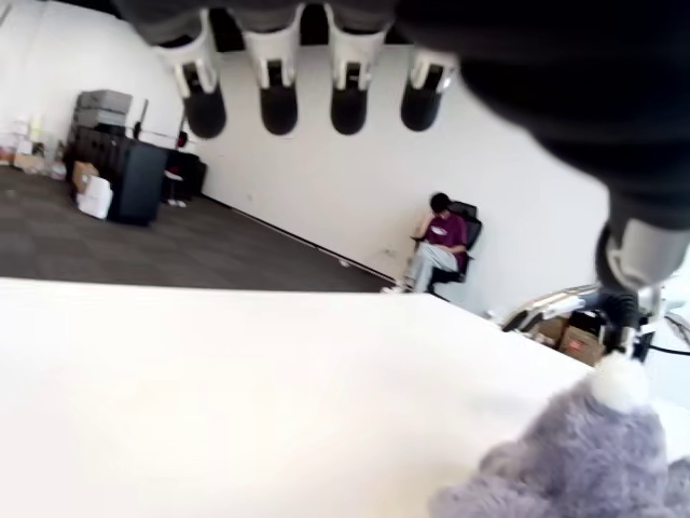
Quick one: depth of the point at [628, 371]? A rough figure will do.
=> approx. 18cm
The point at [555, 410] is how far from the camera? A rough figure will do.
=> approx. 21cm
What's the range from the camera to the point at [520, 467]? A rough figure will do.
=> approx. 20cm
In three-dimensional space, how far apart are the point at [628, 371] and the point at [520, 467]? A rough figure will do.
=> approx. 7cm
